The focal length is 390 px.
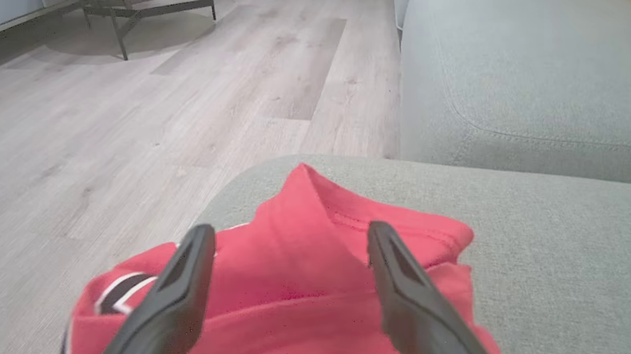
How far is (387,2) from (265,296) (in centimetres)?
272.8

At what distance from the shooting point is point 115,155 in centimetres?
108.9

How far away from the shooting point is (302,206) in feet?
0.392

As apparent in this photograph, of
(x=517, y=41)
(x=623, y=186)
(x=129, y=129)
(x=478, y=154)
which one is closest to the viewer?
(x=623, y=186)

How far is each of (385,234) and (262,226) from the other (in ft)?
0.141

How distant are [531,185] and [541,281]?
5.25 inches

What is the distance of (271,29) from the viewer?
2.080 m

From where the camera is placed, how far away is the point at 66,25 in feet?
7.492

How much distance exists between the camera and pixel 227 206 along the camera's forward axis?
0.335 m

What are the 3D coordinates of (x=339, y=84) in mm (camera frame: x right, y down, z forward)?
(90, -344, 1493)

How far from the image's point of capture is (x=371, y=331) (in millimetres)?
120

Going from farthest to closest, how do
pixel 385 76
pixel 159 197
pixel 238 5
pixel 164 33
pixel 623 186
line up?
pixel 238 5
pixel 164 33
pixel 385 76
pixel 159 197
pixel 623 186

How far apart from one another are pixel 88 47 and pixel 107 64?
1.131ft

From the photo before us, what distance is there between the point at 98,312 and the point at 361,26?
217.9cm

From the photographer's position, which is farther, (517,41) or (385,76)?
(385,76)

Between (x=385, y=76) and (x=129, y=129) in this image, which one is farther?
(x=385, y=76)

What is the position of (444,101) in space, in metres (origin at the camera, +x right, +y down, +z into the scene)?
(0.195, -0.114, 0.612)

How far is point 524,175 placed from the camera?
1.280ft

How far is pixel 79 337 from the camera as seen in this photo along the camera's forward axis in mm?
118

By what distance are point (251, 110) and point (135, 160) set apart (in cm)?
41.8

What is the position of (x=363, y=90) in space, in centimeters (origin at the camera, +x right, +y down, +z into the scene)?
(17.3, -31.2, 144.4)

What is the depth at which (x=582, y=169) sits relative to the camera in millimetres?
495
